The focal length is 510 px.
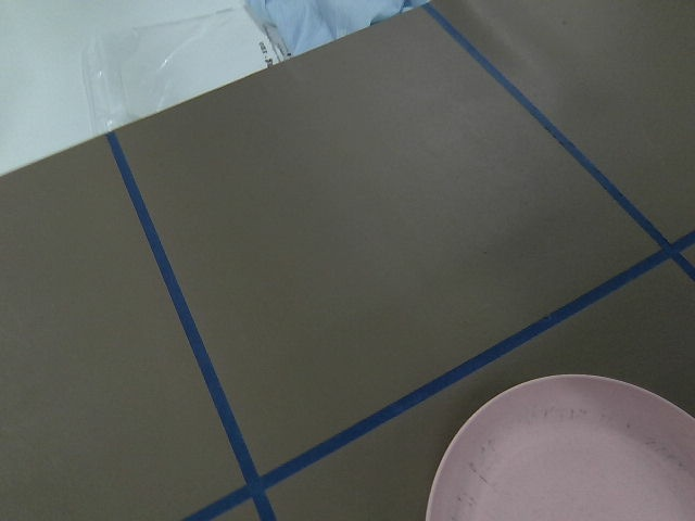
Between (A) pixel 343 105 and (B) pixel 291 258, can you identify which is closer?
(B) pixel 291 258

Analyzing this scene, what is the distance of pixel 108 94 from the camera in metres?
0.668

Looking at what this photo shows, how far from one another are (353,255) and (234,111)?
8.60 inches

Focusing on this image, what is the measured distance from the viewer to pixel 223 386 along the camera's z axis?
15.93 inches

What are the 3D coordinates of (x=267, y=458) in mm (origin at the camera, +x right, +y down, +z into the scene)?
(-60, 146, 379)

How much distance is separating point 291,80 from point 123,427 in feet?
1.263

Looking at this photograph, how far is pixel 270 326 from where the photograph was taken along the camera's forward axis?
1.401 ft

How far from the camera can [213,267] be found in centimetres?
45.4

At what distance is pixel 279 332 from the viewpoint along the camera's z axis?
424mm

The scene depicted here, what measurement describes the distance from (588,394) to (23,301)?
1.555ft

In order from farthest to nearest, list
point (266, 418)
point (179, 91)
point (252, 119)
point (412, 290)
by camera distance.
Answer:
1. point (179, 91)
2. point (252, 119)
3. point (412, 290)
4. point (266, 418)

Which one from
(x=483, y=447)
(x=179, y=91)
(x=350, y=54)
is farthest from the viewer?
(x=179, y=91)

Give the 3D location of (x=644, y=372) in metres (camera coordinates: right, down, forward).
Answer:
(0.233, 0.086, 0.397)

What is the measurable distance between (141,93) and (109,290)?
338 millimetres

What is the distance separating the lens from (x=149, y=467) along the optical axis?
14.90 inches

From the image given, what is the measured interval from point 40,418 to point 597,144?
0.557m

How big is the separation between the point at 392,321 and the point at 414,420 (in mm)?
82

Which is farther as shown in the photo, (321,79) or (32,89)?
(32,89)

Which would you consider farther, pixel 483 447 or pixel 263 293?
pixel 263 293

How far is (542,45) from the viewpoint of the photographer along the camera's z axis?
569 millimetres

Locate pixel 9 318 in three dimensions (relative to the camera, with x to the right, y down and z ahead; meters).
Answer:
(-0.295, 0.048, 0.439)

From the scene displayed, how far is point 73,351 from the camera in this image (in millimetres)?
423

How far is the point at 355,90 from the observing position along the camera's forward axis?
547mm
